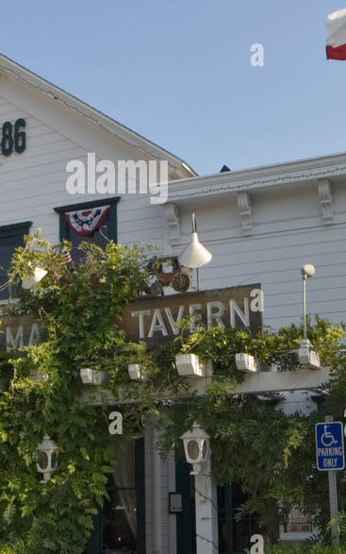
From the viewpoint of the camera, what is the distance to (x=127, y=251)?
1331 centimetres

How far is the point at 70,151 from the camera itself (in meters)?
17.8

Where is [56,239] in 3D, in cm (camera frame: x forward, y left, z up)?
(1762, 191, 62)

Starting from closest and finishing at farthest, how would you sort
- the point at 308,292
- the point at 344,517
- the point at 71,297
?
the point at 344,517
the point at 71,297
the point at 308,292

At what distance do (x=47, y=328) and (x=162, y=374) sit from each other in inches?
68.0

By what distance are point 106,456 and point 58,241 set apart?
5.41 metres

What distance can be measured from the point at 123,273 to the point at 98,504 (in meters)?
2.75

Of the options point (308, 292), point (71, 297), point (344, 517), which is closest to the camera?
point (344, 517)

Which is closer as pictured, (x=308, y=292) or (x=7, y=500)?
(x=7, y=500)

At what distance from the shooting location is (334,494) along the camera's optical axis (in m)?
11.2

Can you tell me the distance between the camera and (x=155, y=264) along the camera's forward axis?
13.2m

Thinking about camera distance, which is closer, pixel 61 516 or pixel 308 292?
pixel 61 516

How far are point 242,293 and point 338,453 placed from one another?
218 cm

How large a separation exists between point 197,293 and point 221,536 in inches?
185

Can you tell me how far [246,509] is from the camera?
39.4 feet

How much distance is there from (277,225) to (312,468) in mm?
5036

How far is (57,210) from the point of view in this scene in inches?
696

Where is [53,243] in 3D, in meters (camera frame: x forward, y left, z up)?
(17.51, 1.94, 0.54)

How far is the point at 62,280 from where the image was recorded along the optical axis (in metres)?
13.4

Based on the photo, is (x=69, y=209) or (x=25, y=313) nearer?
(x=25, y=313)

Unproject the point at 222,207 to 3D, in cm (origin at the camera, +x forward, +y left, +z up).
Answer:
(1650, -74, 106)

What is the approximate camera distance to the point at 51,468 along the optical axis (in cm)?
1284

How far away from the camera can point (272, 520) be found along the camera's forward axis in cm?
1218
